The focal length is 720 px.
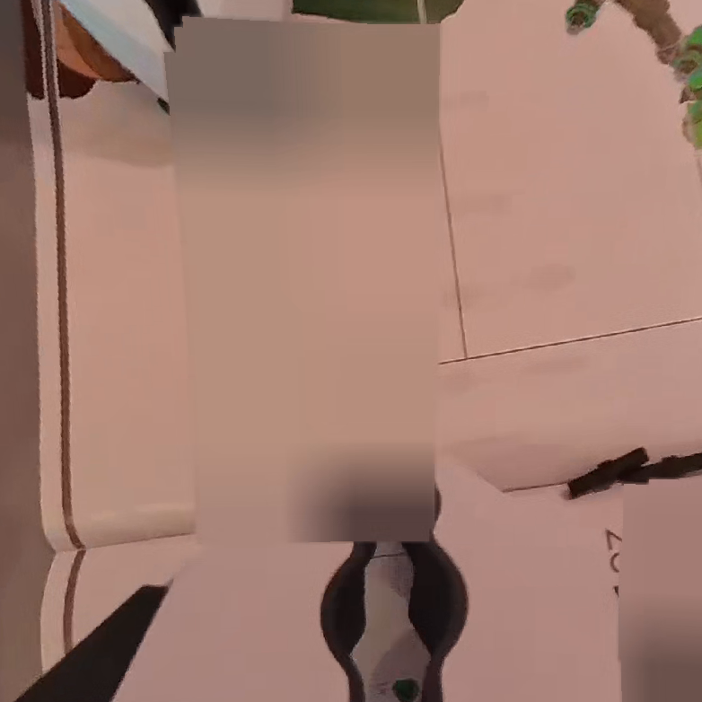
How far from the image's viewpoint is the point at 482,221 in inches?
6.49

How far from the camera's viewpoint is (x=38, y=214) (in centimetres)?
19.6

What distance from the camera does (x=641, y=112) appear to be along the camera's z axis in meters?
0.16

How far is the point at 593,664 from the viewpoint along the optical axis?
75 mm

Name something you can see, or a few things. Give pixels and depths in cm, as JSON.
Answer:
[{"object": "booklet", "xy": [565, 268], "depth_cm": 15.6}]
